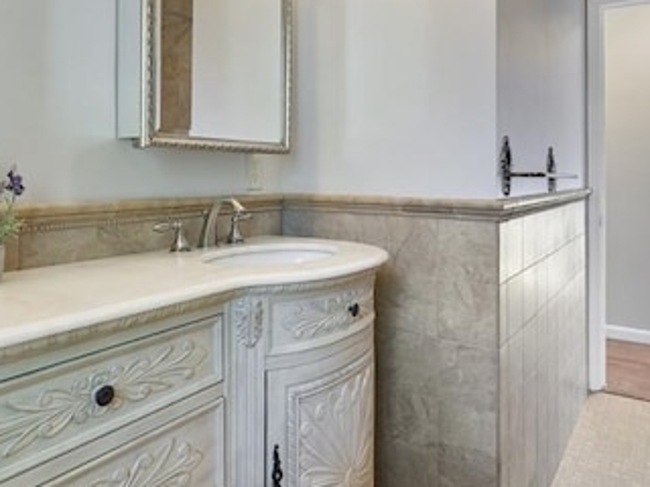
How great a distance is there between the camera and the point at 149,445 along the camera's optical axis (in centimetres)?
98

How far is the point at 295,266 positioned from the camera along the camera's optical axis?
1.24 meters

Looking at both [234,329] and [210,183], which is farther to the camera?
[210,183]

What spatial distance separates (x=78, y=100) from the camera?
1.34 meters

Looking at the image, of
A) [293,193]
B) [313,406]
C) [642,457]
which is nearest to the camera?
[313,406]

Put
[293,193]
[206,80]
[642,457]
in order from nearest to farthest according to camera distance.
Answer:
[206,80] → [293,193] → [642,457]

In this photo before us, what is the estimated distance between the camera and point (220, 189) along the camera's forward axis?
1742 mm

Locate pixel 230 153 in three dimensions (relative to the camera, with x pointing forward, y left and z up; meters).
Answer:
(1.75, 0.30, 0.30)

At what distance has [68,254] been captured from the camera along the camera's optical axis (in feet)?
4.37

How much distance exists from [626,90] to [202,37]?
3.35 metres

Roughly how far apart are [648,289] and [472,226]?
2.91m

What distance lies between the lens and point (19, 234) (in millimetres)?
1232

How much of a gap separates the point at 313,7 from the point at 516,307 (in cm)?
121

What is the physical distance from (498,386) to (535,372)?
16.4 inches

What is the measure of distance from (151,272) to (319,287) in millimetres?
364

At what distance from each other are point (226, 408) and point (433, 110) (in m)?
1.02

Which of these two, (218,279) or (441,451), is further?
(441,451)

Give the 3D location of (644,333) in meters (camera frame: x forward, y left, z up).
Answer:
(3.79, -2.26, -0.63)

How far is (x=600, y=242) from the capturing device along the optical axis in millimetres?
2977

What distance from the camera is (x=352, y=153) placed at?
5.85 feet

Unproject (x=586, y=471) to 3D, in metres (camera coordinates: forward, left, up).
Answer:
(2.27, -1.08, -0.93)

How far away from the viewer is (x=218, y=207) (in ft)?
5.28

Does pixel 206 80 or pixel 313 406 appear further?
pixel 206 80
